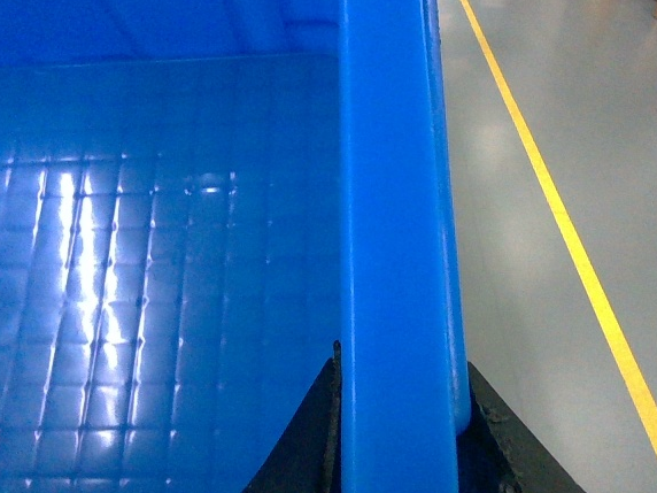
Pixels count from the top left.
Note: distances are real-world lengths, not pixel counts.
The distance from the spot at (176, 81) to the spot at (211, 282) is 5 inches.
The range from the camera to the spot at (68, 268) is 10 inches.
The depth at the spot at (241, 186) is 10 inches.
